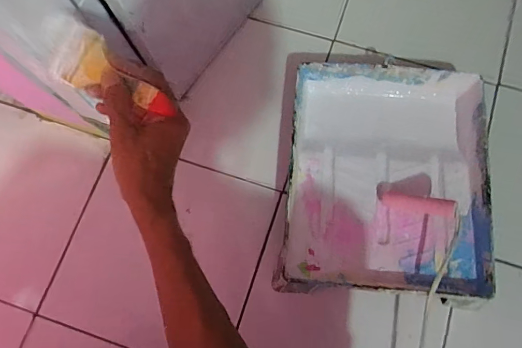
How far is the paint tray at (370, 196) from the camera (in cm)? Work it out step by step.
Opposite edges: (376, 55), (376, 290)
Actual span: about 36.4 cm
Apparent span = 290 - 55 = 235 px
Focal length: about 390 px
Distance from the camera = focal length * actual span / apparent span = 390 * 36.4 / 235 = 60.4 cm
